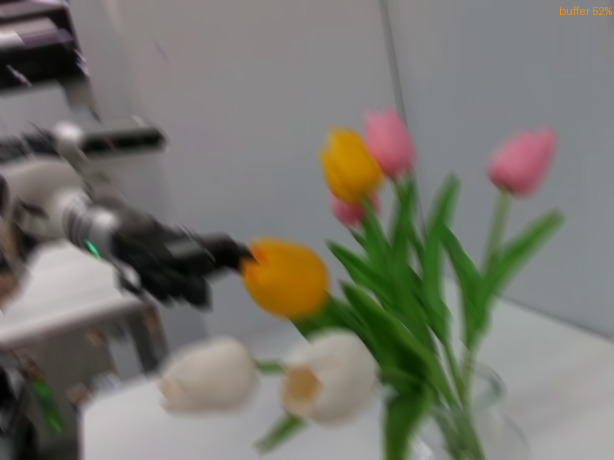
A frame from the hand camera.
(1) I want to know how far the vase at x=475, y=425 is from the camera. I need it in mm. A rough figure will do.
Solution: Around 329 mm.
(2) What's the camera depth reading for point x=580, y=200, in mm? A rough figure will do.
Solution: It's 655 mm away.
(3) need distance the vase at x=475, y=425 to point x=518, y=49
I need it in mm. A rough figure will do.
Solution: The distance is about 490 mm.
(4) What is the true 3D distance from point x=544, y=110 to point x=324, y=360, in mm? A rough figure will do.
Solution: Looks like 556 mm.
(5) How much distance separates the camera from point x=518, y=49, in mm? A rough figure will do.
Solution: 677 mm, roughly.
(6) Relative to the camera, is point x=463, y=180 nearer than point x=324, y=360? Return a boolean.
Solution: False
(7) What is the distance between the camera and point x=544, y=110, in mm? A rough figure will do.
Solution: About 667 mm.
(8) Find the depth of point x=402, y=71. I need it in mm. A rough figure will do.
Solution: The camera is 890 mm from point x=402, y=71.
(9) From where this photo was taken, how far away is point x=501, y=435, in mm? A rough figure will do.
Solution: It's about 346 mm away.
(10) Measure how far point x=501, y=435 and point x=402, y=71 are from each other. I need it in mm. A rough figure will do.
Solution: They're about 648 mm apart.
